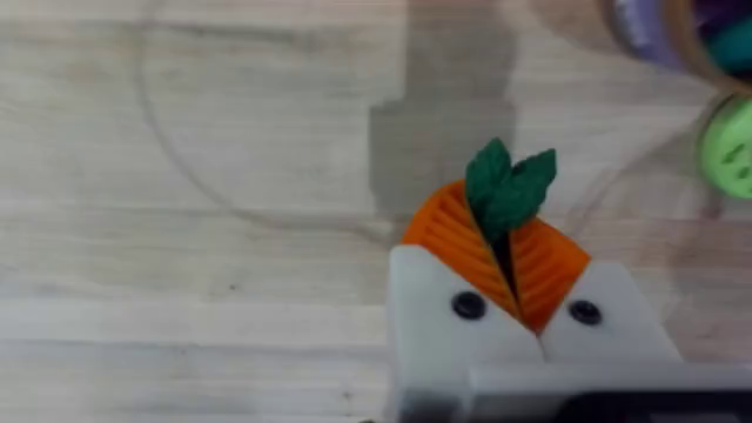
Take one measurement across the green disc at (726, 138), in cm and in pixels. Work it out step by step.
Physical size ≈ 6.7 cm
Opposite edges: (726, 103), (726, 192)
Size in the image = 192 − 103 = 89 px
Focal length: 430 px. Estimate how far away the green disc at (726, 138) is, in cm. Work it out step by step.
Depth = focal length × physical size / size in the image = 430 × 6.7 / 89 = 32.4 cm
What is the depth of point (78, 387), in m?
0.406
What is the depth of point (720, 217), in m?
0.351
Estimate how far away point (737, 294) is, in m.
0.373
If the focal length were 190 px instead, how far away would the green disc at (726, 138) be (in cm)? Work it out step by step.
Depth = focal length × physical size / size in the image = 190 × 6.7 / 89 = 14.3 cm
